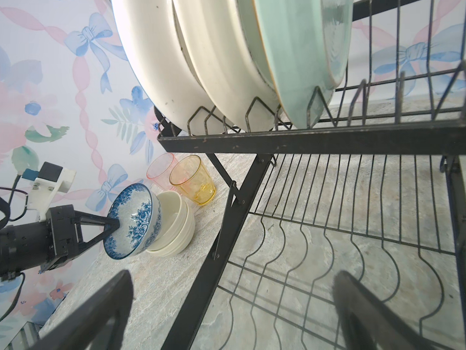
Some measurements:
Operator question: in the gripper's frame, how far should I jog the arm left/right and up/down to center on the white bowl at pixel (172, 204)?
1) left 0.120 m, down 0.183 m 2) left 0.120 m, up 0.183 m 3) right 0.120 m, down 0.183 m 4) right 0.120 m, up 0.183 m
1
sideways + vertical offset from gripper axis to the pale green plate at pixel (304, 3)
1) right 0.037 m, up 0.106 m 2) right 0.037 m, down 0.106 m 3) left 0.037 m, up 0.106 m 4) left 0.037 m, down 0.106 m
1
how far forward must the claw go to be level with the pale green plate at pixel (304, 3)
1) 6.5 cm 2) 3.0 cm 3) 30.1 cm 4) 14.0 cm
1
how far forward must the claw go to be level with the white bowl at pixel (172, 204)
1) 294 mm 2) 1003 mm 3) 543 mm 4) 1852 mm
1
